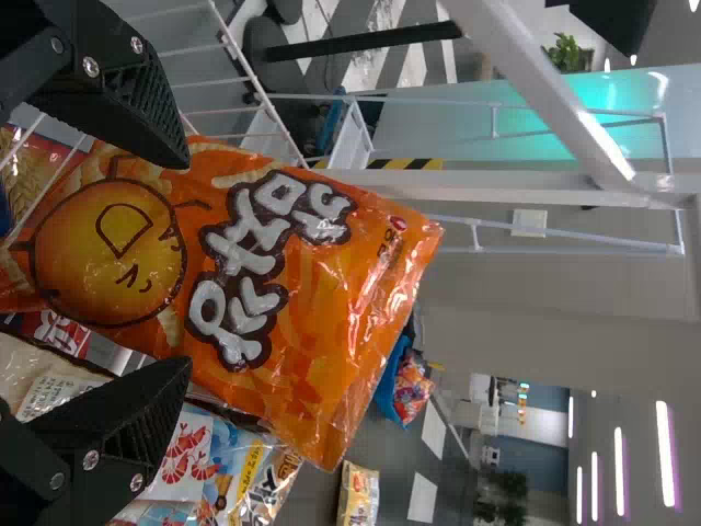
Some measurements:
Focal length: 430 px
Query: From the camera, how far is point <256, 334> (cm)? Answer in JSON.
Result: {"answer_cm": 21.5}
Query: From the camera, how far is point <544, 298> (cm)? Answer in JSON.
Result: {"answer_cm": 143.4}
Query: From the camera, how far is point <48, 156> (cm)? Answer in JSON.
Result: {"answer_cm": 26.9}
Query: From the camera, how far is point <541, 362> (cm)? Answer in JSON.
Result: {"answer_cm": 179.1}
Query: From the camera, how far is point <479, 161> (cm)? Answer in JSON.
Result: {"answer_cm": 188.4}
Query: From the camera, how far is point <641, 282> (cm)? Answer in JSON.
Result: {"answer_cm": 134.7}
